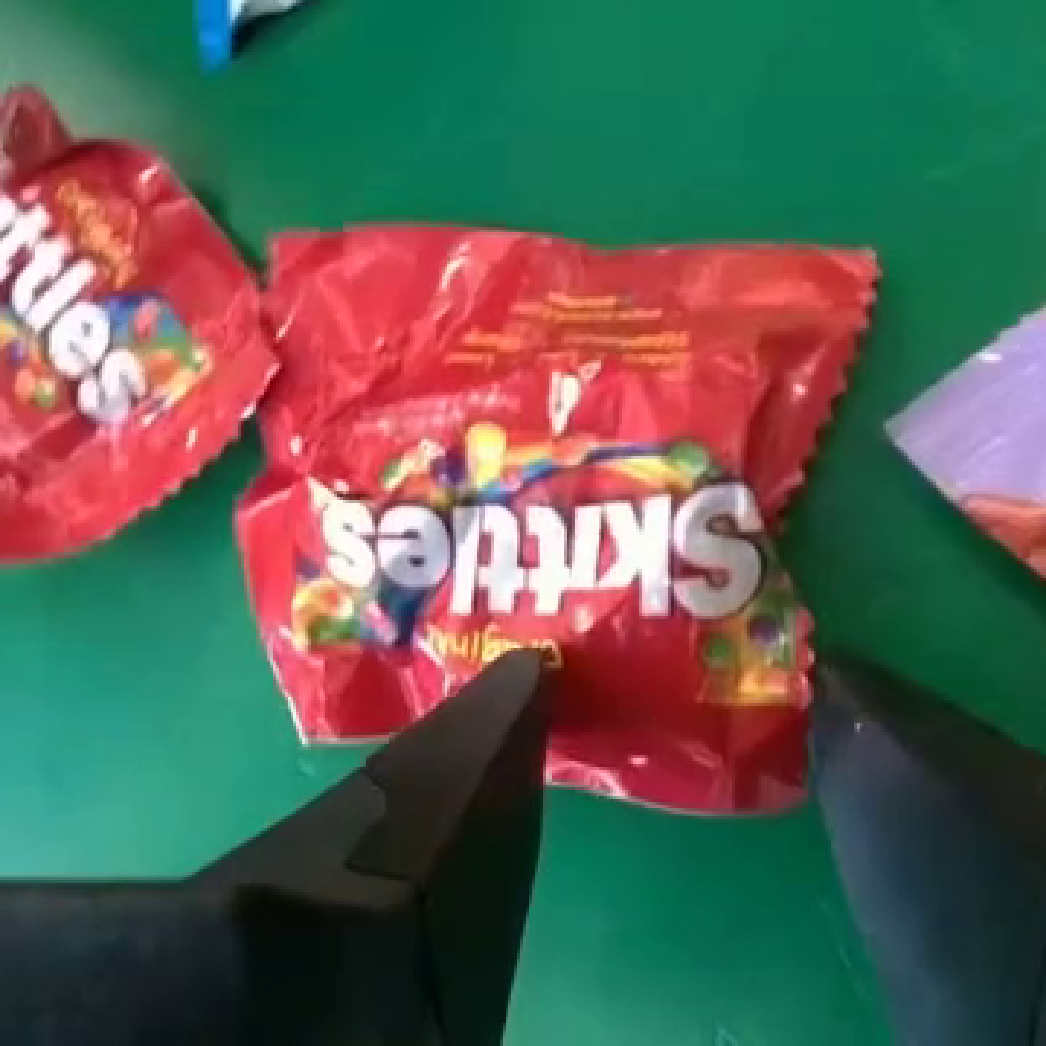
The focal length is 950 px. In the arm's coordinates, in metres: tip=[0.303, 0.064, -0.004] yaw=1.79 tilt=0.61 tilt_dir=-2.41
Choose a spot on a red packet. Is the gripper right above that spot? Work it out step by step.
Red packet: at (658, 739)
Going straight down, the gripper lands at: (692, 695)
Gap right in the image ≈ -0.003 m
Gap up in the image ≈ -0.004 m
Image right, in the arm's axes = (cos(yaw), sin(yaw)) = (cos(1.79), sin(1.79)) = (-0.217, 0.976)
Image up, in the arm's axes = (-sin(yaw), cos(yaw)) = (-0.976, -0.217)
Move = gap right × image right + gap up × image up = -0.003 × (-0.217, 0.976) + (-0.004) × (-0.976, -0.217) = (0.005, -0.002) m
Target = tip + move = (0.303, 0.064) + (0.005, -0.002) = (0.308, 0.062) m
Distance to move = √(0.005² + (-0.002)²) = 0.005 m
Lined up (within 0.02 m)? 0.005 < 0.02, so yes
